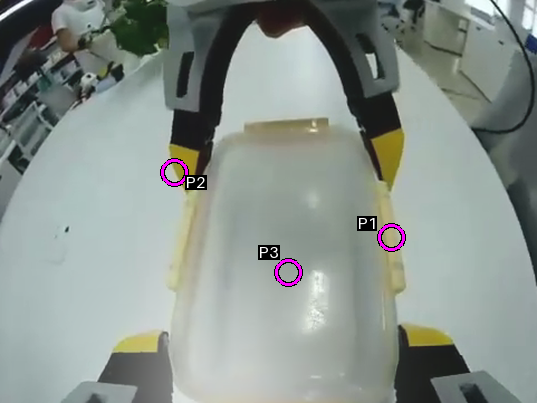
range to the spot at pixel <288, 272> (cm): 13.6
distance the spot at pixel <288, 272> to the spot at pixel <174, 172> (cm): 19.7
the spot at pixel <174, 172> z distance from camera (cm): 26.6
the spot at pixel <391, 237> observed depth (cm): 12.7
